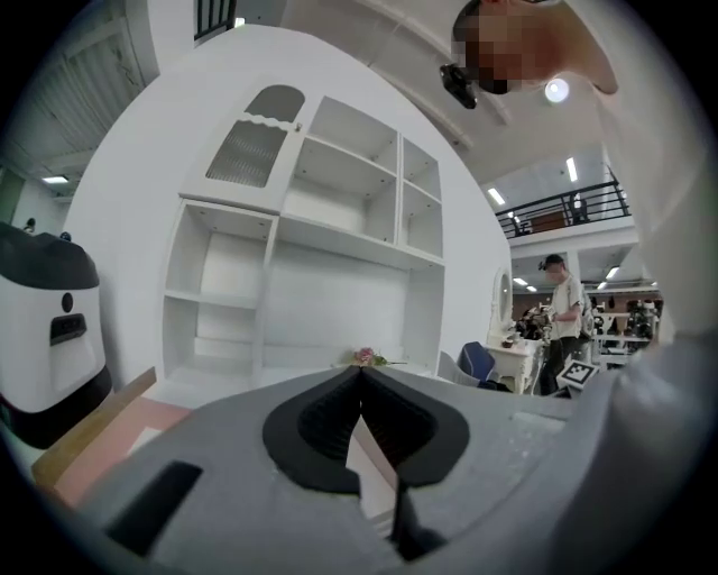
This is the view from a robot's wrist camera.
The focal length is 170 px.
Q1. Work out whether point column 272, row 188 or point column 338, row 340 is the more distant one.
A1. point column 338, row 340

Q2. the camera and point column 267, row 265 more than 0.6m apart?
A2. no

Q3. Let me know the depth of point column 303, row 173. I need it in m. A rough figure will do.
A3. 0.66

